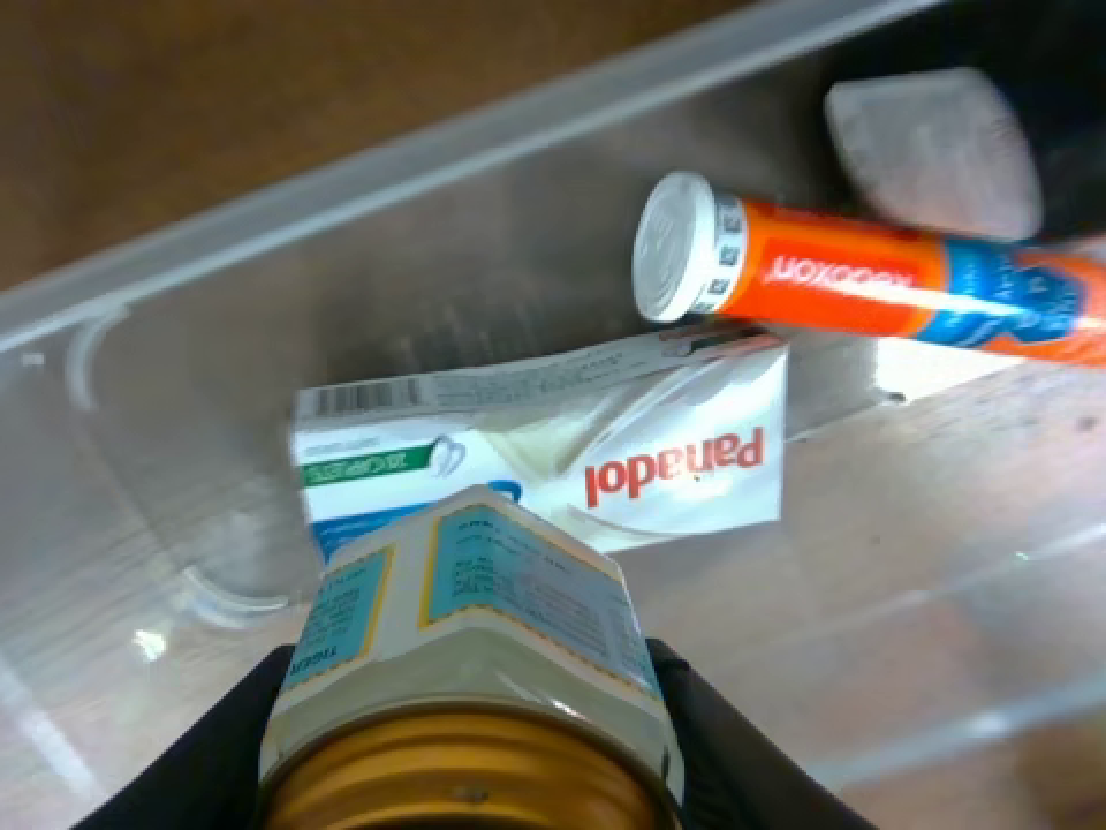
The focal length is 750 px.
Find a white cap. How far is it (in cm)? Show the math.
Location: (676, 227)
Edges: (668, 322), (680, 173)
Apparent size = √((680 - 668)² + (322 - 173)²) = 149 px
True size ≈ 3.5 cm
Distance = focal length · true size / apparent size = 750 · 3.5 / 149 = 17.6 cm
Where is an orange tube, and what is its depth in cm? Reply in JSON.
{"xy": [738, 257], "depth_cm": 16.8}
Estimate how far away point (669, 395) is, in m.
0.179
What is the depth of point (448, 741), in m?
0.062
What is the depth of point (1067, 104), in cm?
11.7
